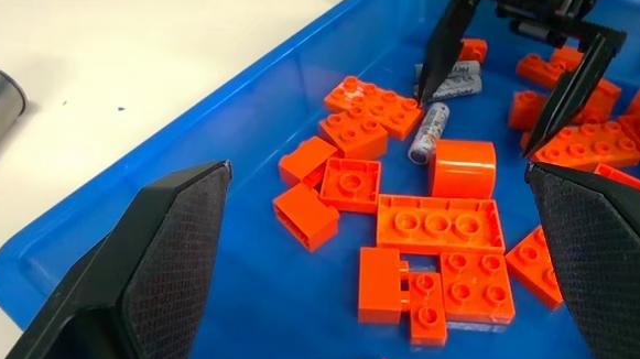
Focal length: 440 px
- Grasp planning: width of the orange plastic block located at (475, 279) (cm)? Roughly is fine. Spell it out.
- three centimetres
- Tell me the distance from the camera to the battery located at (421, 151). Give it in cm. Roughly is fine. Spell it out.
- twenty-five centimetres
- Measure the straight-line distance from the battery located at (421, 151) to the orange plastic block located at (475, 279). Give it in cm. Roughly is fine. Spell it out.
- eight centimetres
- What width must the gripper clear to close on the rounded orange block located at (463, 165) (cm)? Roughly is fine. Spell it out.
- three centimetres
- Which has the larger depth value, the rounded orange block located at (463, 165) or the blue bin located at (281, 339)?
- the rounded orange block
